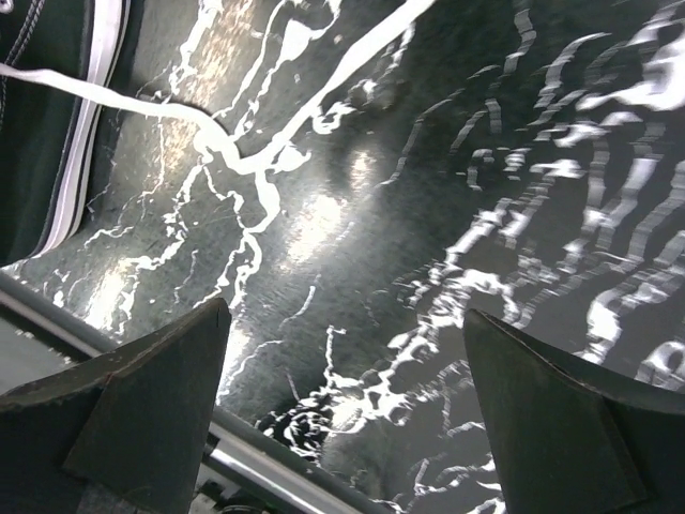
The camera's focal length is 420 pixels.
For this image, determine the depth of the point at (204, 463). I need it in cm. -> Approximately 34.8 cm.
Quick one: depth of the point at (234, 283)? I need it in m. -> I'd say 0.284 m.
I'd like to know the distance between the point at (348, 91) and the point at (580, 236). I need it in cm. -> About 15.5 cm apart.
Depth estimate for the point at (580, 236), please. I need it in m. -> It's roughly 0.239 m from the lens.
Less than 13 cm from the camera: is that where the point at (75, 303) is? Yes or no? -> no
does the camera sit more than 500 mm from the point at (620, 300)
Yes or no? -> no
